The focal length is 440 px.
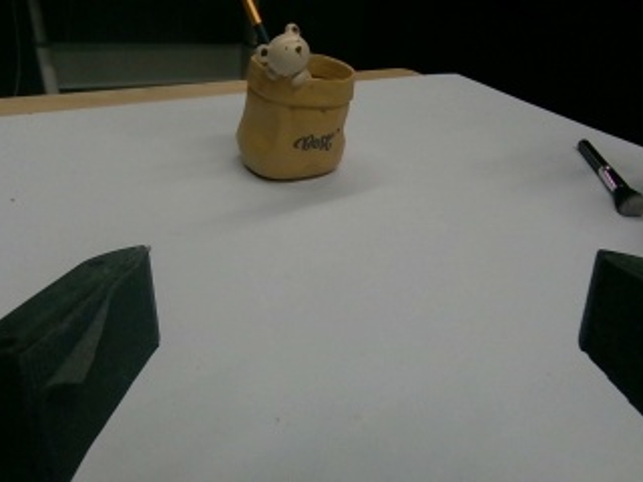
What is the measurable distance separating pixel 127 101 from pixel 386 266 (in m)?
0.359

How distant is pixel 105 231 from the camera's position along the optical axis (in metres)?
0.253

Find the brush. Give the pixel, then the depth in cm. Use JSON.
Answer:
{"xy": [607, 179], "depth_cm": 40.7}

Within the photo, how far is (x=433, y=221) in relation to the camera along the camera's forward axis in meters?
0.316

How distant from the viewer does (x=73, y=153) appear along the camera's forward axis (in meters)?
0.322

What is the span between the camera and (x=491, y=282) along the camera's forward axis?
269 millimetres

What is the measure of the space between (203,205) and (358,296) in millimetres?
123

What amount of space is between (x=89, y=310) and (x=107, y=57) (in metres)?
1.821

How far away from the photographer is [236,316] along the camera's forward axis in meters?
0.215

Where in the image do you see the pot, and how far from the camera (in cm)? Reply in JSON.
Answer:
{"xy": [294, 125], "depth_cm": 30.3}

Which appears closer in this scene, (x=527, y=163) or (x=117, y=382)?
(x=117, y=382)

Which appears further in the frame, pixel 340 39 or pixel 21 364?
pixel 340 39

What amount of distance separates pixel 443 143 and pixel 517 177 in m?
0.083

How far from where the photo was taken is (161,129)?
0.376 m

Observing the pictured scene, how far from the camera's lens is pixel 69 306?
6.4cm

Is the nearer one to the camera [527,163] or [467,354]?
[467,354]

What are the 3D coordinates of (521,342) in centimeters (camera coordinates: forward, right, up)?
(23.0, 10.6, -5.4)

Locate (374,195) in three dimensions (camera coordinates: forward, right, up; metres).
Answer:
(0.337, 0.041, 0.035)

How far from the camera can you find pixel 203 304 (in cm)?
21.9
